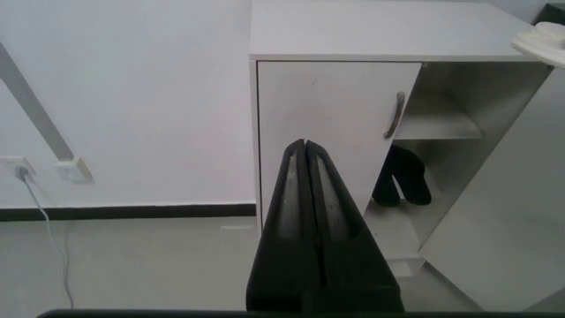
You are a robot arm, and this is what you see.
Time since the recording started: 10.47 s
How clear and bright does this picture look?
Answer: The scene is evenly lit and easy to make out, though the image is a little soft and lacks fine detail.
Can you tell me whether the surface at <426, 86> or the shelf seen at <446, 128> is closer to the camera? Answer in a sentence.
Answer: It looks like the shelf seen at <446, 128> is nearer.
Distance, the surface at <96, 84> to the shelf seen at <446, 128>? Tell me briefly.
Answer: Close to 85.7 centimetres.
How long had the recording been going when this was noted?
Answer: The recording had been going for 10.47 s.
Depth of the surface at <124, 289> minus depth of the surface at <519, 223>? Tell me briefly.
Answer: By about 33.0 centimetres.
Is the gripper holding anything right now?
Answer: No, nothing visible.
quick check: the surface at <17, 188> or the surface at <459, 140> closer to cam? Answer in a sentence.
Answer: The surface at <459, 140> is the nearer one.
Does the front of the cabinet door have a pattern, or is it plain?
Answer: The door is plain white, with no obvious pattern on it.
